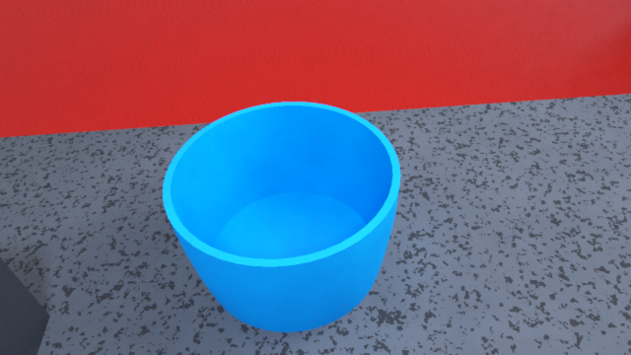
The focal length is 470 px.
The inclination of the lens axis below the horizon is 44 deg.
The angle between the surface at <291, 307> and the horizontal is 84 deg.
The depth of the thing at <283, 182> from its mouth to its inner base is 0.076 meters.
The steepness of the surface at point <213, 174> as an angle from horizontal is 85 deg.
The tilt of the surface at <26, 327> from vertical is 0 deg.
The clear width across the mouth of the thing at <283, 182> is 0.128 meters.
